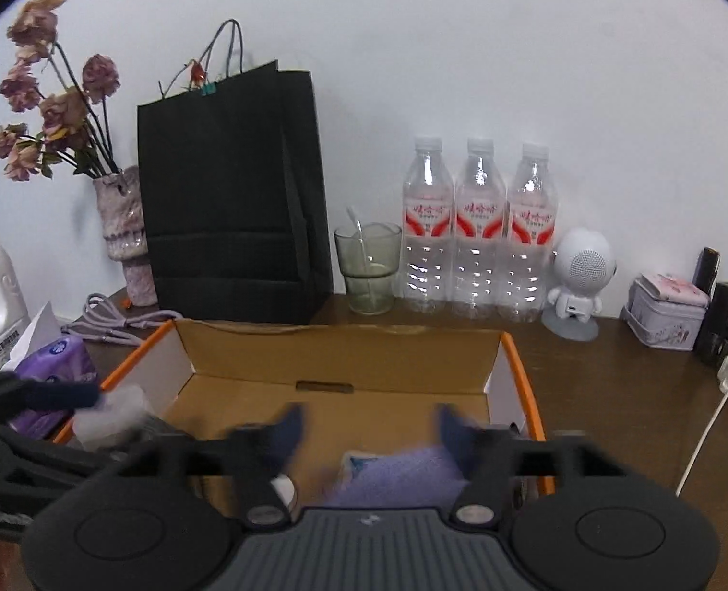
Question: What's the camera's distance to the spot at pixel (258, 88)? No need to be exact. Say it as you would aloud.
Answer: Three hundred thirty-nine millimetres

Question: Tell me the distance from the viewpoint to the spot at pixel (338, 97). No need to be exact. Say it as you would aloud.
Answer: Four hundred twenty-four millimetres

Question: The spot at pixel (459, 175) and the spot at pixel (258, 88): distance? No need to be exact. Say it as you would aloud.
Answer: Two hundred fifty-six millimetres

